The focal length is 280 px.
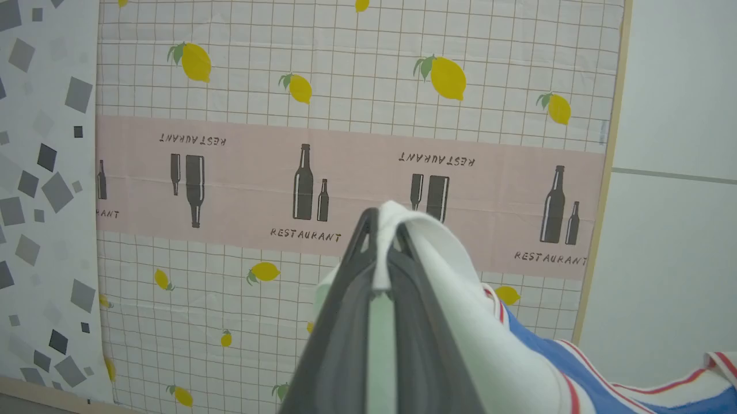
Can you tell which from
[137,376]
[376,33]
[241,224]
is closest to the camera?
[376,33]

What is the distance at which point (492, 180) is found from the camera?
0.65 m

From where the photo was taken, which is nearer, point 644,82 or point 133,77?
point 133,77

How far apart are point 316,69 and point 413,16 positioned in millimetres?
245

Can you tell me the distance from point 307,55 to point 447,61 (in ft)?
1.04

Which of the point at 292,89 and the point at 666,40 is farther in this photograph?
the point at 666,40

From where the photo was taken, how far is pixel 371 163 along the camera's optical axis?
0.66 metres

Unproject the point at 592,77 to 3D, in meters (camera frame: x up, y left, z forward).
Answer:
(0.268, -0.508, 0.619)

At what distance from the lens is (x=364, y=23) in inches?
24.52

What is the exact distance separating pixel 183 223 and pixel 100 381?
0.58m

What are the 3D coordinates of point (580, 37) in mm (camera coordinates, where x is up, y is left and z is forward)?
(354, -475, 610)

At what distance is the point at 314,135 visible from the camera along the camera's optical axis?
2.146 feet

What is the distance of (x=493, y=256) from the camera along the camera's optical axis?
0.66 m

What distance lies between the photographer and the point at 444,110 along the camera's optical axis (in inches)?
25.12

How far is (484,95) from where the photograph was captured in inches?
24.85

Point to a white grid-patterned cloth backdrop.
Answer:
(345,69)

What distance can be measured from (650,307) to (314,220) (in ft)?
3.51

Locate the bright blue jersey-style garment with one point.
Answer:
(477,333)

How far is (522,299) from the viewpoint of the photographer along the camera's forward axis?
669 mm
